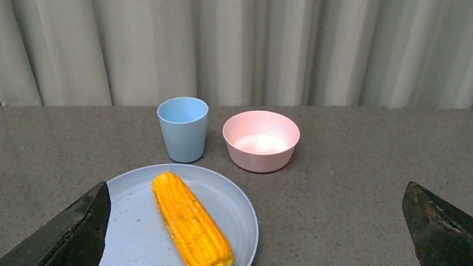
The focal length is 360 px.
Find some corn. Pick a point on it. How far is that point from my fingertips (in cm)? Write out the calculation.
Where the fingertips would meet: at (247, 191), depth ≈ 10.0 cm
Corn: at (204, 247), depth ≈ 36.3 cm
Forward = object depth - fingertip depth = 36.3 - 10.0 = 26.3 cm
Right of the fingertips ≈ -2.3 cm
Down from the fingertips ≈ 11.7 cm
Total distance = √(forward² + right² + down²) = √(26.3² + (-2.3)² + 11.7²) = 28.9 cm
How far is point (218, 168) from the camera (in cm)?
55.1
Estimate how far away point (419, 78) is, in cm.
69.1
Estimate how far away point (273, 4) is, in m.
0.65
